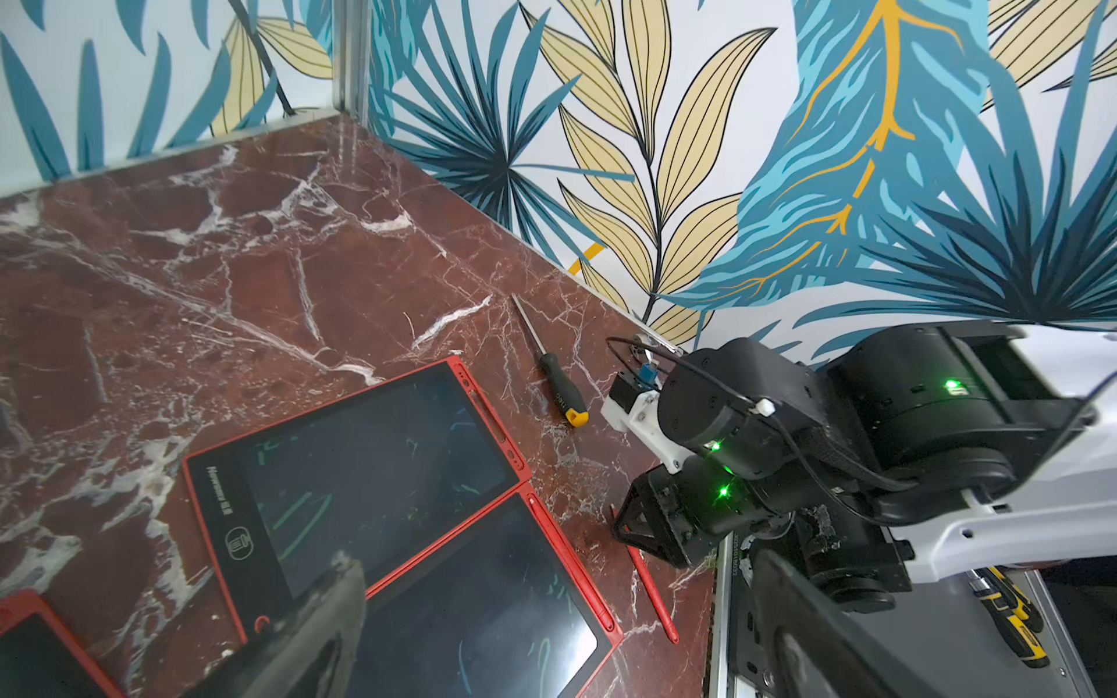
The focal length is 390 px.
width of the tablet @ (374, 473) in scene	0.140 m
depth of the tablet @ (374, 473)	0.320 m
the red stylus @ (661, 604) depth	0.356 m
